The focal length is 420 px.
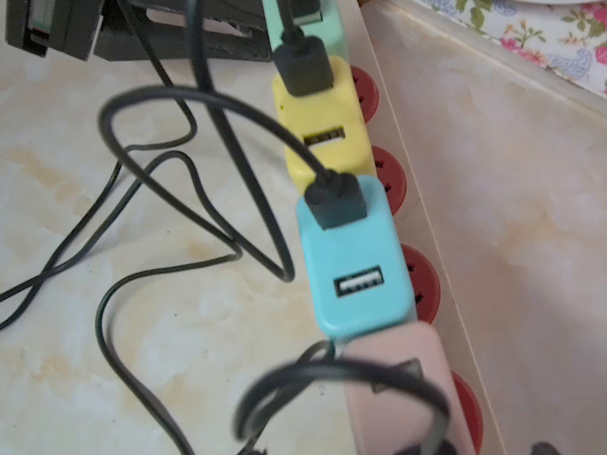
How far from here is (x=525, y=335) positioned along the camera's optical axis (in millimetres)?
164

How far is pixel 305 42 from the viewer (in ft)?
0.405

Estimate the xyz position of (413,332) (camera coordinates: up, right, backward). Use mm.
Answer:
(-24, 27, -99)

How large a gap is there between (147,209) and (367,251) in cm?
15.1

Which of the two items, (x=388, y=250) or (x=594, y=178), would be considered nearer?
(x=388, y=250)

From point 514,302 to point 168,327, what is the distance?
153 millimetres

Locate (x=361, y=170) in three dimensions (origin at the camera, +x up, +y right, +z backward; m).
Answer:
(0.016, 0.018, -0.124)

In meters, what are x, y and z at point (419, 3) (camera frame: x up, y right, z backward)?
(0.123, 0.069, -0.239)

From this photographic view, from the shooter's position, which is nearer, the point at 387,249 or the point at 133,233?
the point at 387,249

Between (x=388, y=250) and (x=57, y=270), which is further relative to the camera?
(x=57, y=270)

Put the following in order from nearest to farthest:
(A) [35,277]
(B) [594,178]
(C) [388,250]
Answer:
(C) [388,250], (B) [594,178], (A) [35,277]

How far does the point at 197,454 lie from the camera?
0.580 ft

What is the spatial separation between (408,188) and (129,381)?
13.8 centimetres

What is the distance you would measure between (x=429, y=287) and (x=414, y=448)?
0.073 meters

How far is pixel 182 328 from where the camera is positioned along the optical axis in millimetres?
200

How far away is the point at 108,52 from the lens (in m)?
0.204

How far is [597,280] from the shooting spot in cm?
16.5

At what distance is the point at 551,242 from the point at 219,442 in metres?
0.165

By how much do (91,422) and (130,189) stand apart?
101 millimetres

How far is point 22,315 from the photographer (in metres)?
0.219

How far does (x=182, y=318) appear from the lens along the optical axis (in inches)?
7.94

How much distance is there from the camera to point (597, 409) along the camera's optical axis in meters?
0.146

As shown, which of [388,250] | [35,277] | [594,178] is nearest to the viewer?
[388,250]
